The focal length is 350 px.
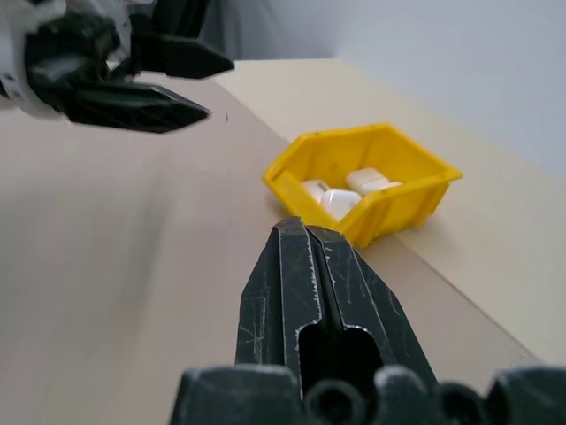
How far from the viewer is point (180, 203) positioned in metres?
0.345

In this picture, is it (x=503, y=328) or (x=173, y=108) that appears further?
(x=503, y=328)

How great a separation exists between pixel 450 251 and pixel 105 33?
1.175ft

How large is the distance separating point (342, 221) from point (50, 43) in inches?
9.13

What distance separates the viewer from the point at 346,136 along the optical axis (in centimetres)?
38.3

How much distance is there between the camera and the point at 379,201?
294 mm

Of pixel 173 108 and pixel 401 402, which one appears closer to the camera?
pixel 401 402

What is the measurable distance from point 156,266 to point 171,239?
0.105ft

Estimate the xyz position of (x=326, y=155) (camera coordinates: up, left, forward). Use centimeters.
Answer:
(6.0, -5.2, 38.0)

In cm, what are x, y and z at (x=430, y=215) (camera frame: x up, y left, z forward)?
(-0.6, -17.7, 40.8)

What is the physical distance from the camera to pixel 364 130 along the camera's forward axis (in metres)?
0.397

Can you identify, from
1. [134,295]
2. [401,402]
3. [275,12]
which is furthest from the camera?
[275,12]

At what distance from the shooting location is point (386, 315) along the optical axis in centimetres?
6.2

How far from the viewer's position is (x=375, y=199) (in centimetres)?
28.9

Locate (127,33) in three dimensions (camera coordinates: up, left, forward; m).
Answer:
(0.123, 0.105, 0.241)

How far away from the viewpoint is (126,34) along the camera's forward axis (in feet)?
0.784

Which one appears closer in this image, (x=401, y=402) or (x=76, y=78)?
(x=401, y=402)

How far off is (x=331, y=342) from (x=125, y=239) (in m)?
0.275

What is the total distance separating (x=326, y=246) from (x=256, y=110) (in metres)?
0.515

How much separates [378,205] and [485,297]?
141mm

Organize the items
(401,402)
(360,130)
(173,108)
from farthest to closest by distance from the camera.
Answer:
(360,130)
(173,108)
(401,402)

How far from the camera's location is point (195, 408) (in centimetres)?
4.3

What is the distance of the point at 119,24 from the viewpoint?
0.230m
